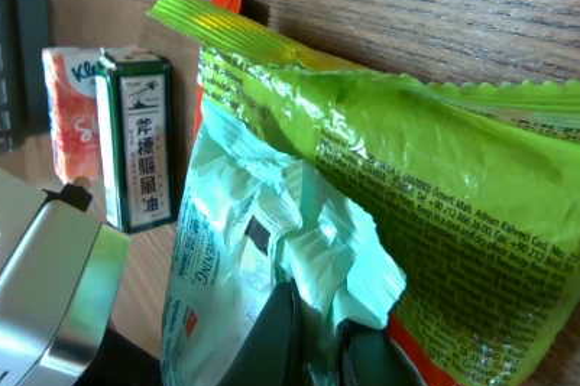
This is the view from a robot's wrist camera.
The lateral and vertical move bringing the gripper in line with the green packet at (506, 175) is 3 cm right and 3 cm up.
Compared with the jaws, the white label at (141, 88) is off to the left.
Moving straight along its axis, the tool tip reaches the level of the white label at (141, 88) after 16 cm.
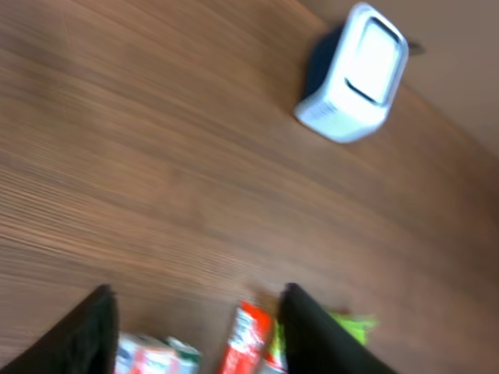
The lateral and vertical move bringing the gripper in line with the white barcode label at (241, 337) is 4 cm right and 20 cm down.
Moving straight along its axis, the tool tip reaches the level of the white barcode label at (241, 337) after 16 cm.
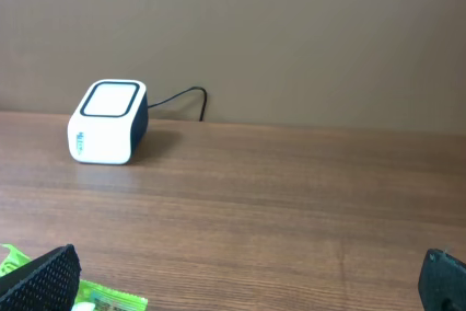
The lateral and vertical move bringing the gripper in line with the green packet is 10 cm left and 17 cm down.
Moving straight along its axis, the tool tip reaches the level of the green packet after 13 cm.
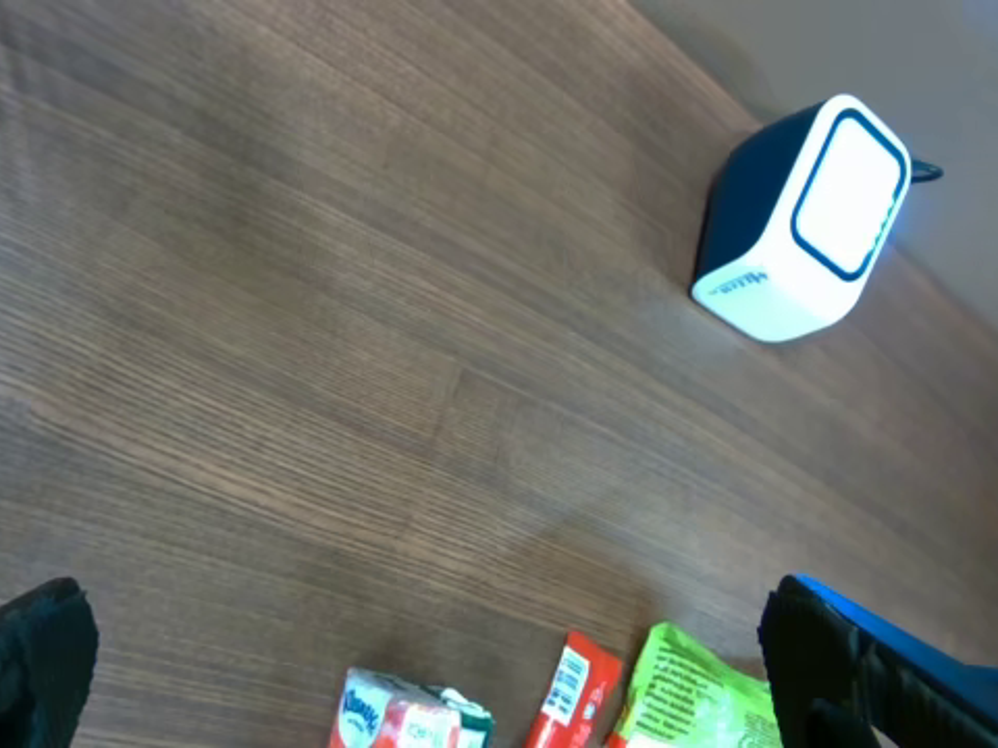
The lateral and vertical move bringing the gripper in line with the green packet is 13 cm right and 23 cm down.
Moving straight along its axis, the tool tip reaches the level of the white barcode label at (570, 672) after 16 cm.
